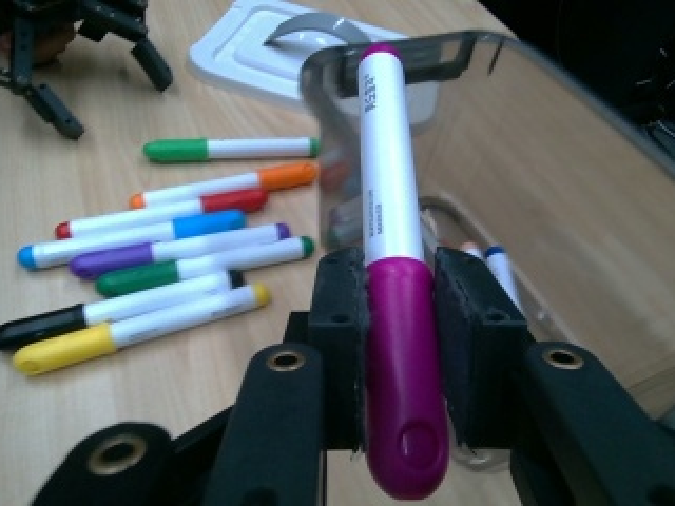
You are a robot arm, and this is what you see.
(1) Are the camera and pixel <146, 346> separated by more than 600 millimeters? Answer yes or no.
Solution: No.
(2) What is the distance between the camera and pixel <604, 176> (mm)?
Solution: About 266 millimeters.
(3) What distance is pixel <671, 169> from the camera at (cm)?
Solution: About 23.2 centimeters.
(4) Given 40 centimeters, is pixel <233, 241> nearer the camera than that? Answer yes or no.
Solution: Yes.
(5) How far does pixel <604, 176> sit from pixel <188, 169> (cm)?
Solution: About 29.1 centimeters.
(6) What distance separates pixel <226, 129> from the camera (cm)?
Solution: About 39.5 centimeters.
